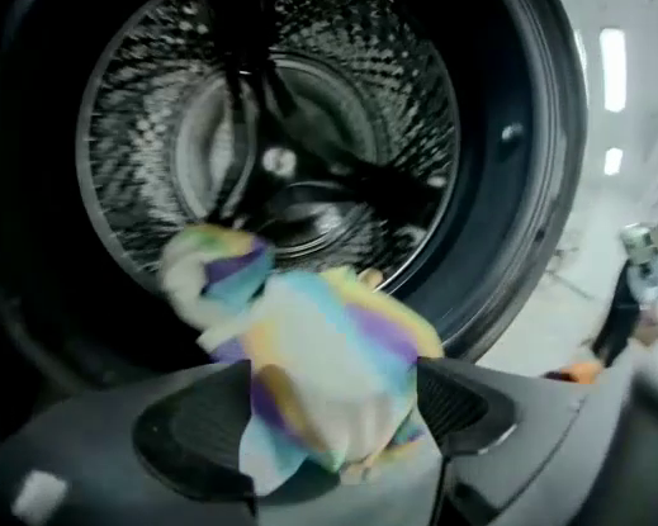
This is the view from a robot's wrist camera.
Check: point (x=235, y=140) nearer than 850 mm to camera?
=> Yes
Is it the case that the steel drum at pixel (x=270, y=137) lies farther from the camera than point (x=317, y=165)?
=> No
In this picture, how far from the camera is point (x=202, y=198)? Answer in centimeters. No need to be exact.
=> The camera is 40 cm from point (x=202, y=198).
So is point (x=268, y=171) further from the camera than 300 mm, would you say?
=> Yes
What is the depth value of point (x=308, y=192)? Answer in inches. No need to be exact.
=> Point (x=308, y=192) sits about 20 in away.
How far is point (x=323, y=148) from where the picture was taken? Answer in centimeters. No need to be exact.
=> 45 cm, roughly.
